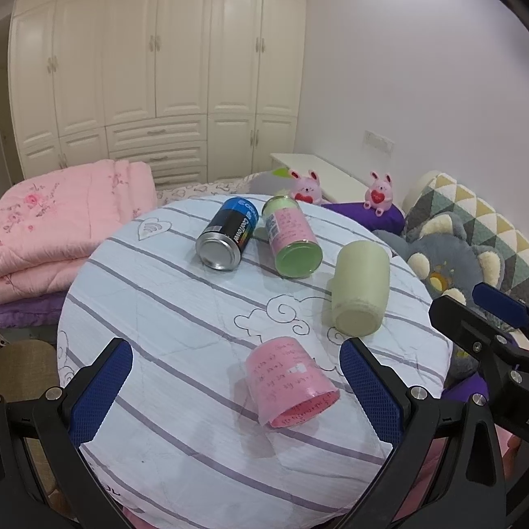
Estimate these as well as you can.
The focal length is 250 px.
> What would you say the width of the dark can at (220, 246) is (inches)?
2.2 inches
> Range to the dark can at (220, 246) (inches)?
Maybe 12.5 inches.
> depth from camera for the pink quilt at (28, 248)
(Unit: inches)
The depth is 24.0 inches.
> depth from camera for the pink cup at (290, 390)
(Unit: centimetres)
16.5 centimetres or so.
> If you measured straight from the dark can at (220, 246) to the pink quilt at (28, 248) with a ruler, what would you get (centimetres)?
About 71.2 centimetres apart.
